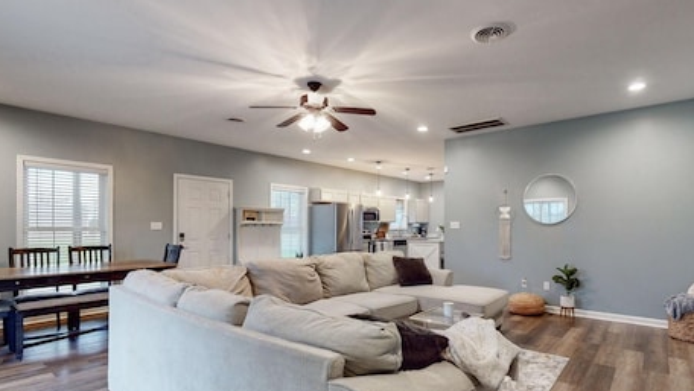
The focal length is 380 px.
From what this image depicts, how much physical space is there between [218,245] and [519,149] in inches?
202

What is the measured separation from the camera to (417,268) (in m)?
4.32

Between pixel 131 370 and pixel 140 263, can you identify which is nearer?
pixel 131 370

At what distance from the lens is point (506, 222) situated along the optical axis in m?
5.30

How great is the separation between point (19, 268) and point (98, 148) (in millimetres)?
1991

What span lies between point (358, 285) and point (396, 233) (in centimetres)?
633

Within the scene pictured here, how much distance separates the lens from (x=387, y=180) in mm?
10651

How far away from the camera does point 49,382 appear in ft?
9.85

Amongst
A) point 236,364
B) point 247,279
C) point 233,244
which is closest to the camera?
point 236,364

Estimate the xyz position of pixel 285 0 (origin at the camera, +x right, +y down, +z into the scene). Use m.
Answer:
(-0.37, -1.21, 2.52)

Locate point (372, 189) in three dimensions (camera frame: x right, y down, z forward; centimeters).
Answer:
(72, -13, 1000)

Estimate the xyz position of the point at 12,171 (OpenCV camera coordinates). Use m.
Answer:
(-3.92, -0.26, 4.90)

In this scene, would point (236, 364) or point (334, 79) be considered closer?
point (236, 364)

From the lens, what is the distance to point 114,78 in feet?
12.8

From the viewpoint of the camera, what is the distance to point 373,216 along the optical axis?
888cm

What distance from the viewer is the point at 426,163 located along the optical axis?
8.38 metres

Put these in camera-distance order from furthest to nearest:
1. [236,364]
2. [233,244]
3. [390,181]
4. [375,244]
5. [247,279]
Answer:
[390,181]
[375,244]
[233,244]
[247,279]
[236,364]

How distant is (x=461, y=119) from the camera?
4.94 m

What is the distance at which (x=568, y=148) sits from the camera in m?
4.85

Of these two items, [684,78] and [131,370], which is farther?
[684,78]

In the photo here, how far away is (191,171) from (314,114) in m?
3.51

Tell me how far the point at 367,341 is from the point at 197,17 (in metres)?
2.48

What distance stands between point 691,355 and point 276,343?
3953 mm
